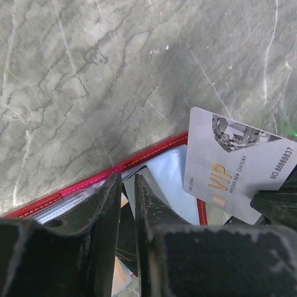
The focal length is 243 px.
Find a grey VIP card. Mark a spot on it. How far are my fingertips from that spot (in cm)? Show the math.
Where the fingertips would meet: pixel (139, 180), depth ≈ 14.9 cm
Grey VIP card: pixel (237, 163), depth ≈ 13.1 cm
Forward = object depth − fingertip depth = 13.1 − 14.9 = -1.8 cm
Right of the fingertips ≈ 5.3 cm
Down from the fingertips ≈ -1.1 cm
Distance = √(forward² + right² + down²) = √((-1.8)² + 5.3² + (-1.1)²) = 5.7 cm
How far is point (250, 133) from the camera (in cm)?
11.1
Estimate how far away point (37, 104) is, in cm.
12.7
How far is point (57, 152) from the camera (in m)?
0.141
